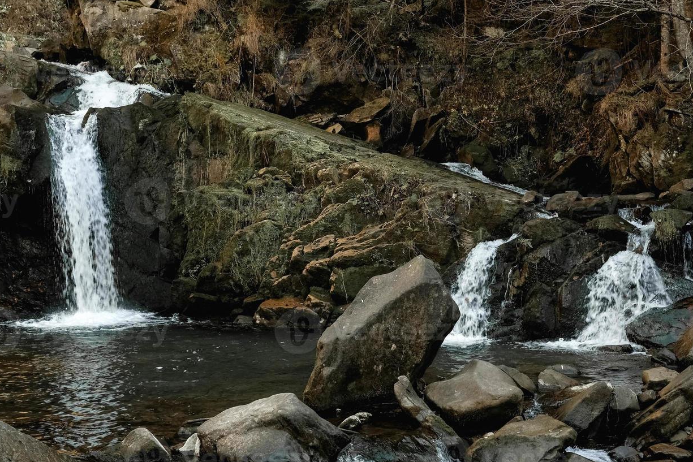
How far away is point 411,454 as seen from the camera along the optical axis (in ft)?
17.5

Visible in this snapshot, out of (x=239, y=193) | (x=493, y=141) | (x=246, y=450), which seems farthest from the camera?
(x=493, y=141)

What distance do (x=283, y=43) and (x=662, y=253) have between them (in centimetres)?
1050

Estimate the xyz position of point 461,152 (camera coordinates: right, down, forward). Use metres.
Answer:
(2.68, -1.83, 14.99)

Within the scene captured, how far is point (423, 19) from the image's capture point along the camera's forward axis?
1646 centimetres

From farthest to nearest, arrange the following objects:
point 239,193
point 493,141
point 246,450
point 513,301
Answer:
1. point 493,141
2. point 239,193
3. point 513,301
4. point 246,450

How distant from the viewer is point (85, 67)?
1688 centimetres

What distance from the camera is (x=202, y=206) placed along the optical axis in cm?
1249

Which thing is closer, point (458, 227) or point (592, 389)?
point (592, 389)

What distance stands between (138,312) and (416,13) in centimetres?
1001

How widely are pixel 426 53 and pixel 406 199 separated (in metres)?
6.41

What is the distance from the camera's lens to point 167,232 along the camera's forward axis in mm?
12773

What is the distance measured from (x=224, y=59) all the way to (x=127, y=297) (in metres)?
6.89

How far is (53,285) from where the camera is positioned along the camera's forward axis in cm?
1239

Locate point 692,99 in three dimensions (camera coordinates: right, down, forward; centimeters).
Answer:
(653, -248, 1224)

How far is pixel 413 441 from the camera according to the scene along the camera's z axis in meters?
5.47

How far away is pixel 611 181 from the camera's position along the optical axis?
13228mm

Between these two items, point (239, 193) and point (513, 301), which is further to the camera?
point (239, 193)

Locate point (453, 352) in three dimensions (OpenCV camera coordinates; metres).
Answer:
(1.47, 1.67, 8.95)

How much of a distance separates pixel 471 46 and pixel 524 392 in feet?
37.6

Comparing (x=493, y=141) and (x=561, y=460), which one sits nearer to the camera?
(x=561, y=460)

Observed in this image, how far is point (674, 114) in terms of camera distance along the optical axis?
12318 millimetres

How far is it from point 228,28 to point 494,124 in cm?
738
